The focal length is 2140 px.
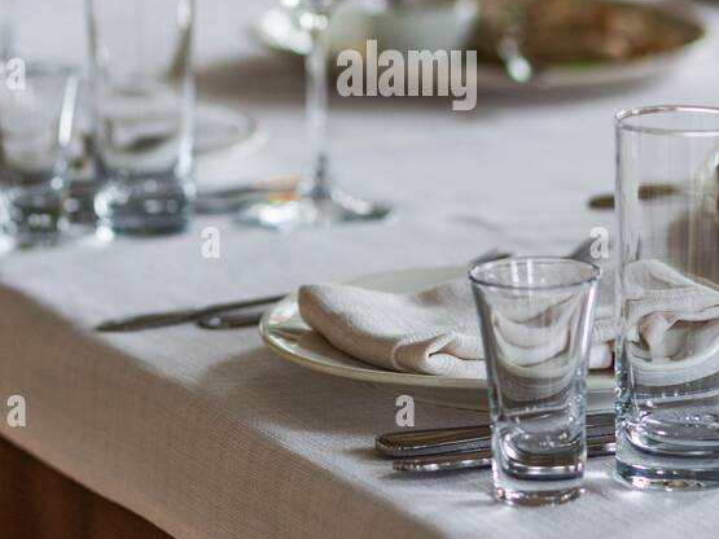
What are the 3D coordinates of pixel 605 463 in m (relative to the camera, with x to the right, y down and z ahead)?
(0.10, 0.08, 0.86)

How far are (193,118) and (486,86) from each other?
0.23 m

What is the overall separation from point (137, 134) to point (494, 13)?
0.49m

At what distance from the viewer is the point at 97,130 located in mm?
1190

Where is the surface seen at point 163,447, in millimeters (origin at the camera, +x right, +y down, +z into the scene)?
(-85, 78, 944)

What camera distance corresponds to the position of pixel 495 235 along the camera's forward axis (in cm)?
118

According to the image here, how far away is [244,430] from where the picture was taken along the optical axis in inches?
35.3

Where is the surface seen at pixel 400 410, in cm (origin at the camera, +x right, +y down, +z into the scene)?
(2, 6, 92)

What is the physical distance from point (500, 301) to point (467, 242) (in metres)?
0.36

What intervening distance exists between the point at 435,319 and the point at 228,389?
0.31ft

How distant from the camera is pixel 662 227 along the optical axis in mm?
819

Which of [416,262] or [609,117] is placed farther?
[609,117]

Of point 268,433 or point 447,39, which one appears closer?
point 268,433

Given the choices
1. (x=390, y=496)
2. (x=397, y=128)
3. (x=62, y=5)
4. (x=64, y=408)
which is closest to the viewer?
(x=390, y=496)

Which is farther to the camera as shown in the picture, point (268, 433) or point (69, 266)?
point (69, 266)

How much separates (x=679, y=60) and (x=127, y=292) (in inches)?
22.9

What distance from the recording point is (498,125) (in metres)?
1.43

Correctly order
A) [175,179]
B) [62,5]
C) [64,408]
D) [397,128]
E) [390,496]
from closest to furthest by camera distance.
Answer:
[390,496]
[64,408]
[175,179]
[397,128]
[62,5]

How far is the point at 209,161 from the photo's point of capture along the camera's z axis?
4.27 ft

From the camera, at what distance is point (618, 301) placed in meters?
0.83

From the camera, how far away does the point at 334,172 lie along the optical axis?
132 centimetres

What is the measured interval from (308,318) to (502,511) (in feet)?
0.57

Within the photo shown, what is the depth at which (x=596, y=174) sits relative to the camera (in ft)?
4.28
